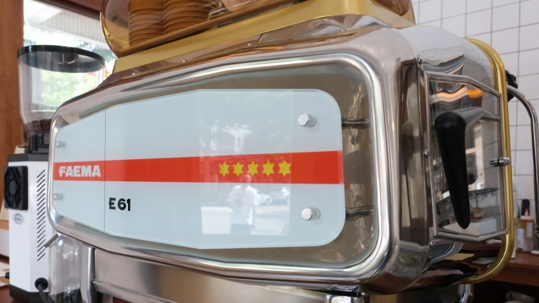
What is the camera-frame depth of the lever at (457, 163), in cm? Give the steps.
Opposite edges: (492, 112), (459, 225)
Real size across the line of sight: about 11.5 cm
Apparent size = sqrt((492 - 459)^2 + (225 - 112)^2) = 118 px
Focal length: about 410 px
Depth = focal length * real size / apparent size = 410 * 11.5 / 118 = 40.0 cm
